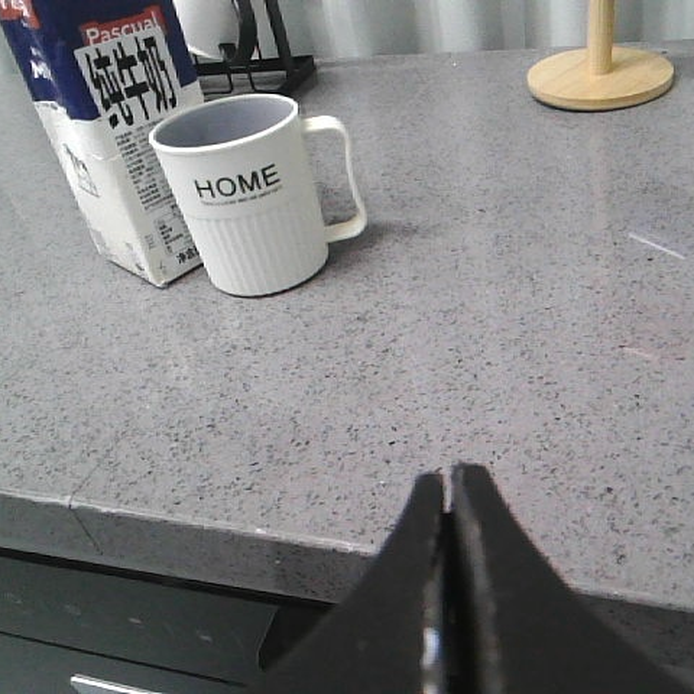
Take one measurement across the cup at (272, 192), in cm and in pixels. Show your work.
Actual size ~ 11.6 cm
Edge pixels: (231, 97), (309, 276)
Size in pixels = sqrt((309 - 231)**2 + (276 - 97)**2) = 195 px
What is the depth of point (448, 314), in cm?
39.1
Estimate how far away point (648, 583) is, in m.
0.25
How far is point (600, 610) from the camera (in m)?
0.25
